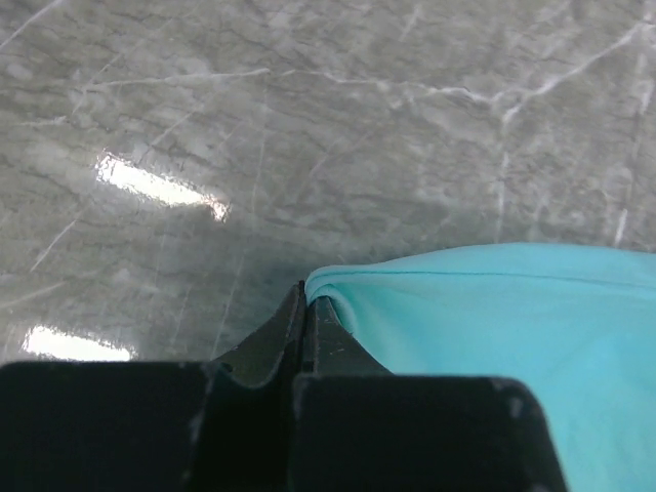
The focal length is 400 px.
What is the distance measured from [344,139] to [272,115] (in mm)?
46

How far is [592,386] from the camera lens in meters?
0.309

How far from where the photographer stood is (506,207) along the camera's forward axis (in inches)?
11.24

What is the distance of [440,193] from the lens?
26.6 centimetres

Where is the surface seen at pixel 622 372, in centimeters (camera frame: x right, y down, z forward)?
(23.5, 9.8, 31.4)

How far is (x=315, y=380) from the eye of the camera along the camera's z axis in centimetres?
3.3

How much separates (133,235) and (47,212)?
0.131ft

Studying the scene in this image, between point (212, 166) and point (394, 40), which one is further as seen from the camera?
point (394, 40)

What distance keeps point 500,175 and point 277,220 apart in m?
0.164

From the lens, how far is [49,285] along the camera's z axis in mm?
195

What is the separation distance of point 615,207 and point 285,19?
11.49 inches

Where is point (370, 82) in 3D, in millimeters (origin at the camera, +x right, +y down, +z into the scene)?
(27, -102, 245)

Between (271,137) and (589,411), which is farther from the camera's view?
(589,411)

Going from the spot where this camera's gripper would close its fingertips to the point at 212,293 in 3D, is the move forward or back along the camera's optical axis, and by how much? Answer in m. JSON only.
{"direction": "forward", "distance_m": 0.072}

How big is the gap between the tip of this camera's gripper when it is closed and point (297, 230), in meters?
0.091

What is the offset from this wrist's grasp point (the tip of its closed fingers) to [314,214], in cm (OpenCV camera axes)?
(-0.1, -3.8, 8.9)

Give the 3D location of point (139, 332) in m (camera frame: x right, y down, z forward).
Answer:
(-0.098, 0.044, 0.210)

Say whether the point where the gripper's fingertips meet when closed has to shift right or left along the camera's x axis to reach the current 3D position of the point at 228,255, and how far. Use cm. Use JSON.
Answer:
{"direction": "left", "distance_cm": 4.9}

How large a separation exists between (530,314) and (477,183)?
0.327 feet

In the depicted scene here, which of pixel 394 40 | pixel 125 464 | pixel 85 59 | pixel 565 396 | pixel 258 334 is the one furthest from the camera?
pixel 565 396

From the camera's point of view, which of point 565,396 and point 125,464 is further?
point 565,396

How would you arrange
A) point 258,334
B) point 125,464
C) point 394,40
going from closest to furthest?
point 125,464 < point 258,334 < point 394,40

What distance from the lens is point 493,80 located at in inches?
10.84

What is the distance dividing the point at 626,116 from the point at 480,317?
213 mm

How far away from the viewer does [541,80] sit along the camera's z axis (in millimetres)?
289

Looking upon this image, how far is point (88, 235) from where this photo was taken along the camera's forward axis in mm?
200

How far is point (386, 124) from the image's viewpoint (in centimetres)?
25.0
